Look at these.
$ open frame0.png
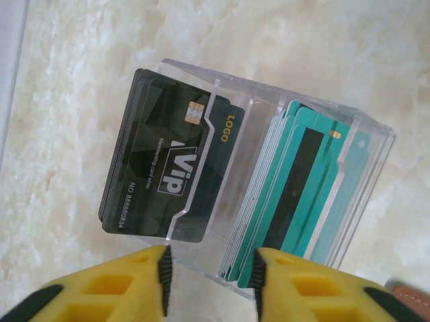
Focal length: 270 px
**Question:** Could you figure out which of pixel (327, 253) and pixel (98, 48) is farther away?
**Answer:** pixel (98, 48)

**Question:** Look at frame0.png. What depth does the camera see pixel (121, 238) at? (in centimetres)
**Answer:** 24.4

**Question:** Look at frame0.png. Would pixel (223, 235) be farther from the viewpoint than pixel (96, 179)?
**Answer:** No

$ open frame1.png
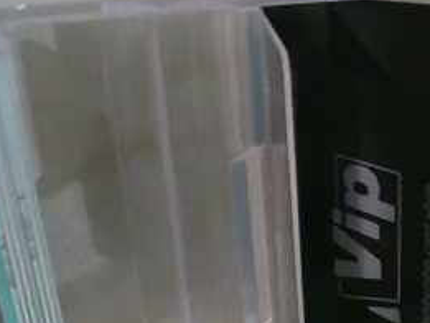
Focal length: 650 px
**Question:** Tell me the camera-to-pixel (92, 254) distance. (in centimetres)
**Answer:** 16.1

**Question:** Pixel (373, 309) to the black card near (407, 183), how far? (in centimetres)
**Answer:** 2.6

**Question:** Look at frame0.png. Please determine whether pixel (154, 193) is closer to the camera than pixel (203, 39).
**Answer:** Yes

